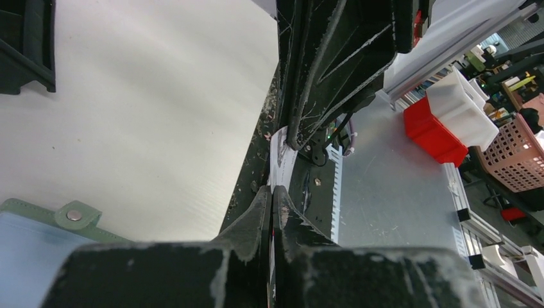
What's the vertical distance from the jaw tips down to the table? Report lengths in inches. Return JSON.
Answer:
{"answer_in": 6.5}
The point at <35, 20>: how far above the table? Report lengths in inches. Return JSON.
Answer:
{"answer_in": 1.6}
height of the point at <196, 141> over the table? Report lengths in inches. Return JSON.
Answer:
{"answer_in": 0.0}
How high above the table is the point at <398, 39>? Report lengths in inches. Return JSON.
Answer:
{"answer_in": 9.4}
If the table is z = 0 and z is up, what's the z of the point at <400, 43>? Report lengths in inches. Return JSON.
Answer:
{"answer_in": 9.4}
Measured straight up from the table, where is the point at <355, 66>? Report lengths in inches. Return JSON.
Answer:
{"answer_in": 8.5}
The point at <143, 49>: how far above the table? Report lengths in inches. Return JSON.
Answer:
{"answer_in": 0.0}
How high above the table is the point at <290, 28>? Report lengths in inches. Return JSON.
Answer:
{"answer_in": 8.6}
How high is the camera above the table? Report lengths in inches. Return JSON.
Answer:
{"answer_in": 10.9}
